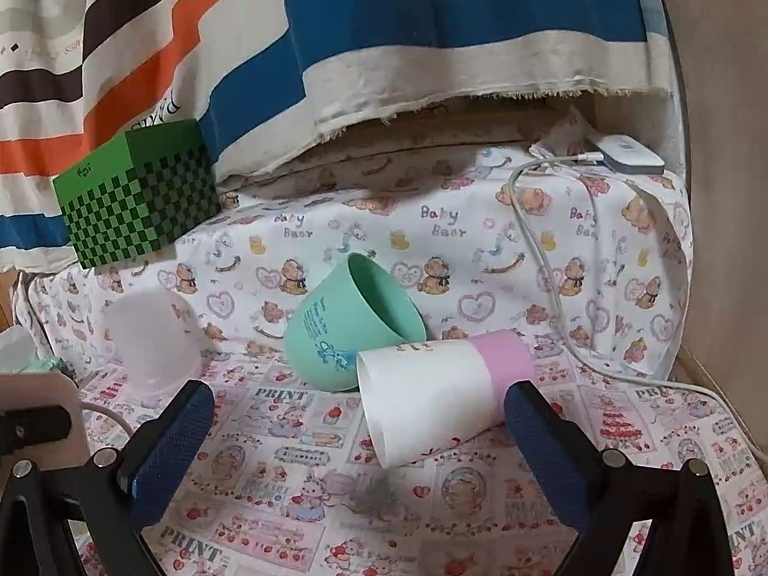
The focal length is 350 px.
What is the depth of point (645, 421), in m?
0.19
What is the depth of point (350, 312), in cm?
24.0
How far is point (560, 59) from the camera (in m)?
0.20
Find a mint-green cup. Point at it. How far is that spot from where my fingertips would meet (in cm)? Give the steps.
Where the fingertips would meet: pixel (363, 378), depth: about 12.9 cm
Mint-green cup: pixel (358, 310), depth: about 23.8 cm
Forward = object depth - fingertip depth = 23.8 - 12.9 = 10.9 cm
Right of the fingertips: about -0.2 cm
Down from the fingertips: about -1.7 cm
Distance = sqrt(forward^2 + right^2 + down^2) = sqrt(10.9^2 + (-0.2)^2 + (-1.7)^2) = 11.0 cm
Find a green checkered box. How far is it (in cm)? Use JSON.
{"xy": [144, 190], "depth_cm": 29.9}
